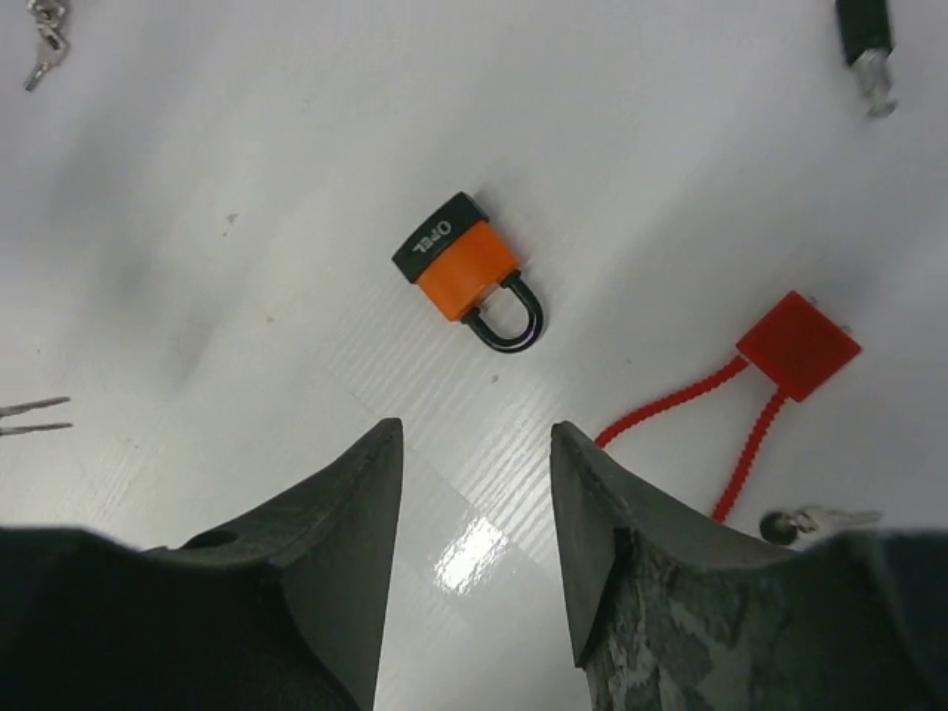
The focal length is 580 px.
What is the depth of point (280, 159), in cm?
30.6
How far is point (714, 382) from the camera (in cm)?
24.3
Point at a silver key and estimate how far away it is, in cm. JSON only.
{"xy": [54, 48], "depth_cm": 34.6}
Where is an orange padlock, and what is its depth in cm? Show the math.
Pixel: (455, 258)
Edge pixels: (424, 223), (538, 337)
Size in pixels = √((538 - 424)² + (337 - 223)²) = 161 px
True size ≈ 7.2 cm
Depth = focal length · true size / size in pixels = 580 · 7.2 / 161 = 25.9 cm
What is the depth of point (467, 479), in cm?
28.2
